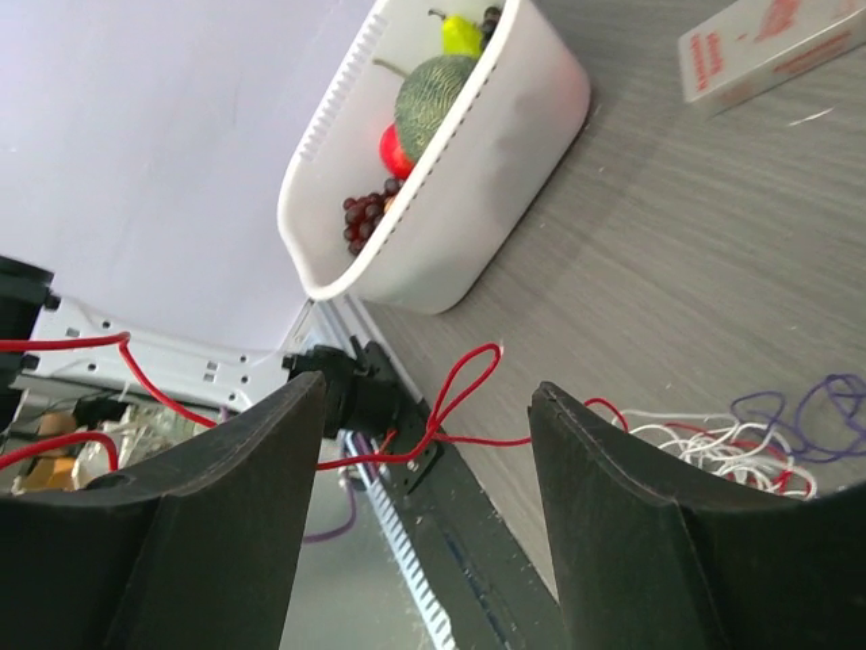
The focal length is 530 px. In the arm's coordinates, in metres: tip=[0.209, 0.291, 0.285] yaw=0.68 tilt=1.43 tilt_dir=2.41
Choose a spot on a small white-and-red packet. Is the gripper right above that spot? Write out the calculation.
Small white-and-red packet: at (755, 44)
Where the gripper would land: (764, 499)
Gap right in the picture ≈ 0.084 m
Gap up in the picture ≈ 0.293 m
Picture right, in the arm's axes = (cos(yaw), sin(yaw)) = (cos(0.68), sin(0.68)) = (0.778, 0.629)
Picture up, in the arm's axes = (-sin(yaw), cos(yaw)) = (-0.629, 0.778)
Move = gap right × picture right + gap up × picture up = 0.084 × (0.778, 0.629) + 0.293 × (-0.629, 0.778) = (-0.119, 0.281) m
New position = tip + move = (0.209, 0.291) + (-0.119, 0.281) = (0.090, 0.572) m
Length of the move = √((-0.119)² + 0.281²) = 0.305 m
Lined up (within 0.02 m)? 0.305 ≥ 0.02, so no
